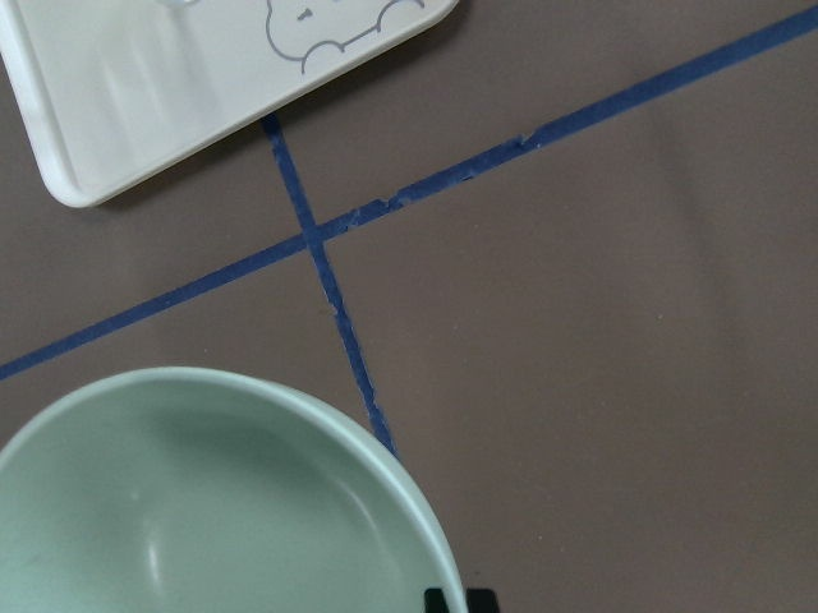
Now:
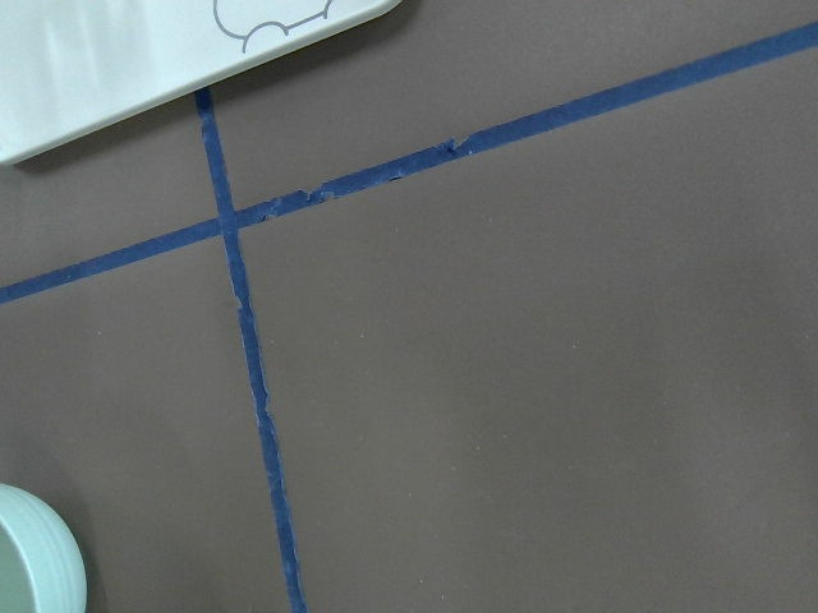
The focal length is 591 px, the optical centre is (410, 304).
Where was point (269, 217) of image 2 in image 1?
[351, 228]
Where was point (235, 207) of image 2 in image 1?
[317, 221]
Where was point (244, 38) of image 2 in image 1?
[302, 60]
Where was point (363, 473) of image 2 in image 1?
[473, 449]
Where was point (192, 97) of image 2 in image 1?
[260, 123]
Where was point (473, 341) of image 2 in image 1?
[562, 321]
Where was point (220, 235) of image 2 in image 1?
[306, 249]
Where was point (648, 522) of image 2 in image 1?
[743, 465]
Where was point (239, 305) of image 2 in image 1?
[335, 312]
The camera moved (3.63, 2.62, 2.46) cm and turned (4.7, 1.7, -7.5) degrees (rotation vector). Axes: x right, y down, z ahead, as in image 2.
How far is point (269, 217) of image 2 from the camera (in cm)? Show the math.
In image 1: (351, 228)
Lens distortion: small
Corrected for the turn = (351, 228) rotated by (-4.7, -1.7, 7.5) degrees = (341, 268)
Parallax in x = 341 - 269 = 72 px
Pixels from centre = 341 - 410 = -69 px
Depth = (focal length · move right - pixels from centre · move ahead) / parallax = (591 · 3.63 - (-69) · 2.46) / 72 = (2145.33 - (-169.74)) / 72 = 2315.07 / 72 = 32.2 cm
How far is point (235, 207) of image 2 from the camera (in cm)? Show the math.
In image 1: (317, 221)
Lens distortion: small
Corrected for the turn = (317, 221) rotated by (-4.7, -1.7, 7.5) degrees = (308, 257)
Parallax in x = 308 - 235 = 73 px
Pixels from centre = 308 - 410 = -102 px
Depth = (focal length · move right - pixels from centre · move ahead) / parallax = (591 · 3.63 - (-102) · 2.46) / 73 = (2145.33 - (-250.92)) / 73 = 2396.25 / 73 = 32.8 cm
